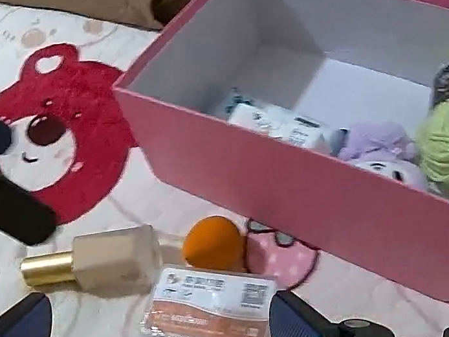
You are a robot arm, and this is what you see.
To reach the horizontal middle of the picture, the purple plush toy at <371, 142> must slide left.
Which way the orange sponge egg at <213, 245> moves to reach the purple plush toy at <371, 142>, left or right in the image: right.
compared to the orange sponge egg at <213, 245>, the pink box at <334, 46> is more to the right in this shot.
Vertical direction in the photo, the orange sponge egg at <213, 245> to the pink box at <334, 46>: up.
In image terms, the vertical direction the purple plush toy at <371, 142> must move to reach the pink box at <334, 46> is up.
